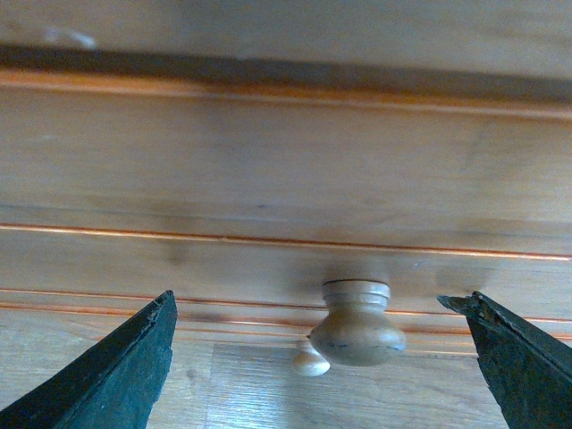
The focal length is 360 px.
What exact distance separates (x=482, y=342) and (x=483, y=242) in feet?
0.119

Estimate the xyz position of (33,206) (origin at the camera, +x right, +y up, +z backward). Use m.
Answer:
(-0.046, 0.002, -0.064)

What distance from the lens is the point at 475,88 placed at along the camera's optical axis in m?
0.037

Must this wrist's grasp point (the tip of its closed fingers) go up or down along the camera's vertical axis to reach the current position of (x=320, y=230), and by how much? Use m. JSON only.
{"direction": "up", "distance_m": 0.020}

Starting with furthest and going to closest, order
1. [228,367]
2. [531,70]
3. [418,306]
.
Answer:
[228,367]
[418,306]
[531,70]

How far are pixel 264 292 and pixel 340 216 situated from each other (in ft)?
0.184

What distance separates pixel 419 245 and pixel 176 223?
0.157 ft

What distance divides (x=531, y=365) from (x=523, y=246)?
0.026 metres

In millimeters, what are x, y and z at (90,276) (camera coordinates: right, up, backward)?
(-57, -17, -104)

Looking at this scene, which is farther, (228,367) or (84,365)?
(228,367)

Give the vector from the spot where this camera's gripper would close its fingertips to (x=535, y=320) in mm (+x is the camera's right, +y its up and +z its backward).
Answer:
(80, -13, -24)

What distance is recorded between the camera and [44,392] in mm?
65

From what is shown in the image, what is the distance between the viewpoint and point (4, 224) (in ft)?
0.234

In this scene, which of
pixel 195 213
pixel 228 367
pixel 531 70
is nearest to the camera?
pixel 531 70

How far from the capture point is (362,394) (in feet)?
1.252

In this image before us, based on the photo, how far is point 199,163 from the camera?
51mm

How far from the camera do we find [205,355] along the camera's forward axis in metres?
0.397

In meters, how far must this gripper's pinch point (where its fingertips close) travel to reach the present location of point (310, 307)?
0.029

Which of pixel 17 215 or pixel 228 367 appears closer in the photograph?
pixel 17 215

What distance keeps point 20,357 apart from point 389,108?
497 mm

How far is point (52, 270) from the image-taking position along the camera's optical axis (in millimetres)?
99

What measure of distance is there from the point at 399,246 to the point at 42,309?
157 mm

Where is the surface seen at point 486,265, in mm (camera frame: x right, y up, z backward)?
(46, -11, -81)

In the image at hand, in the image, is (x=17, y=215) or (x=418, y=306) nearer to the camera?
(x=17, y=215)

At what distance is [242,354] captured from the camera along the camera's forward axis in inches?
15.67

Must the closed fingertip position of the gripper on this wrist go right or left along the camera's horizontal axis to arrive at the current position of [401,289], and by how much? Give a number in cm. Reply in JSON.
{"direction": "right", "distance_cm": 2.5}

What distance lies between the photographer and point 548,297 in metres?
0.100
